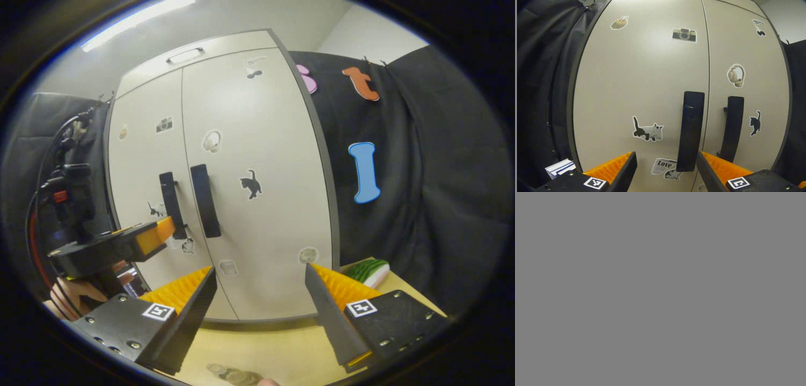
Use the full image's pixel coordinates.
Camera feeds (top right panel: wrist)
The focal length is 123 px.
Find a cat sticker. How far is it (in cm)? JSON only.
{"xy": [649, 131], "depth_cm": 18.3}
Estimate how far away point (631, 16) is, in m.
0.199
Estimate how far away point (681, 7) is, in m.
0.203
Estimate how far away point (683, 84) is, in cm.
18.9
